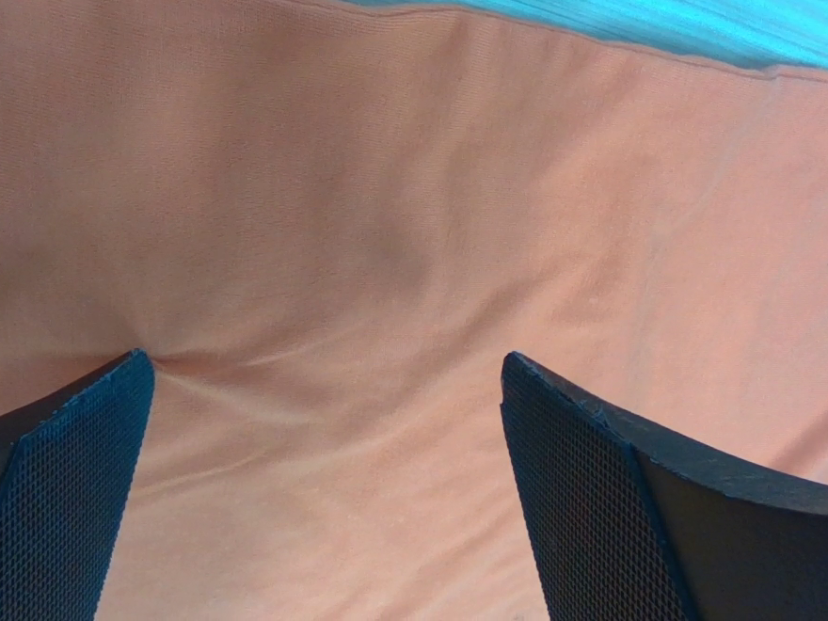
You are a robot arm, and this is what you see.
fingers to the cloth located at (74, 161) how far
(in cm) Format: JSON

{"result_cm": 7.3}

